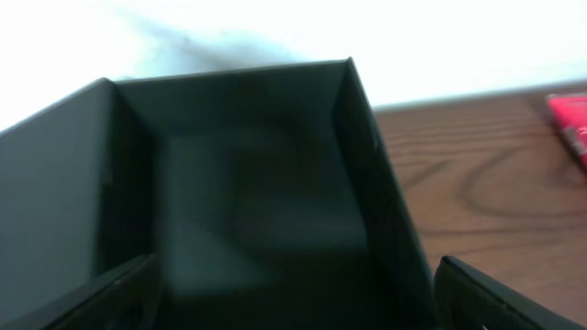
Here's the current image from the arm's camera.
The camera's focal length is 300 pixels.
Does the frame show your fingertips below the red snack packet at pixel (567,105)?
Yes.
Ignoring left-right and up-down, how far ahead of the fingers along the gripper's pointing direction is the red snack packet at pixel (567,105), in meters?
Approx. 0.229 meters.
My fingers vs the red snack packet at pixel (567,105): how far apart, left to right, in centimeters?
27.9 centimeters right.
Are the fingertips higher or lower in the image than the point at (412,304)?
Higher.
